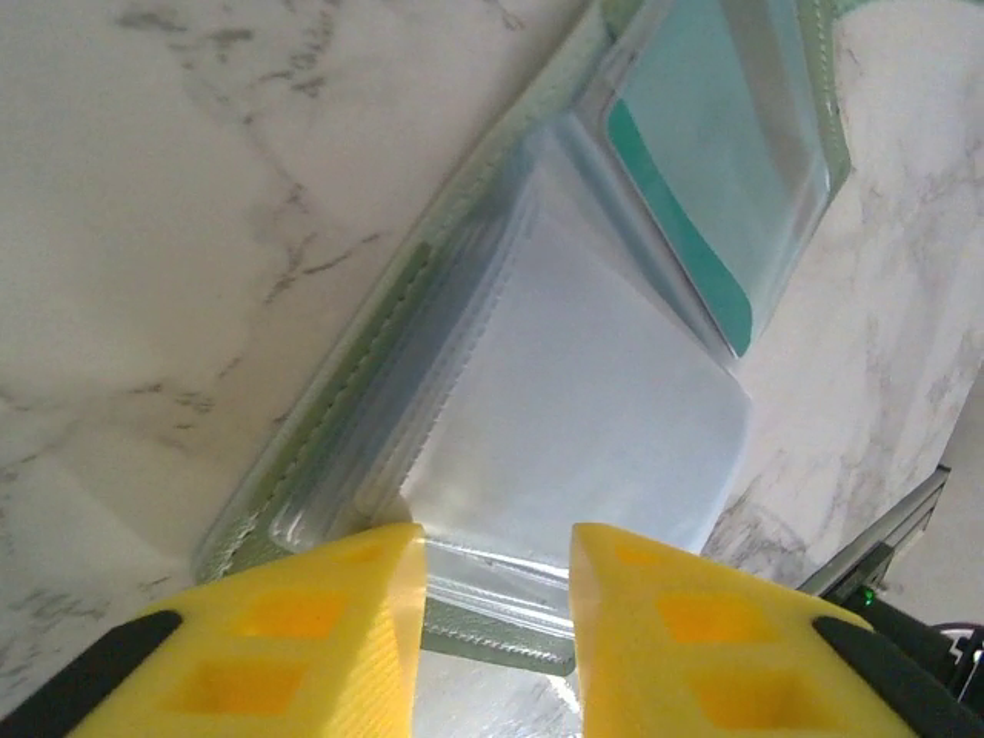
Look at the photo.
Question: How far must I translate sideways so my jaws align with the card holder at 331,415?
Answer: Left 2.4 cm.

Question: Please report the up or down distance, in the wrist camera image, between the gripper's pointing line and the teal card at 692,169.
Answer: Up 5.0 cm.

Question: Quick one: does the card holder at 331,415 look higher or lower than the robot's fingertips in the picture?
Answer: Higher.

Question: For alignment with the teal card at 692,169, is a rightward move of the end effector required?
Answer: Yes.

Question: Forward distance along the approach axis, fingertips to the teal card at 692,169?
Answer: 4.6 cm.

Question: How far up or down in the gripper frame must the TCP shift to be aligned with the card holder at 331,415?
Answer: Up 2.4 cm.

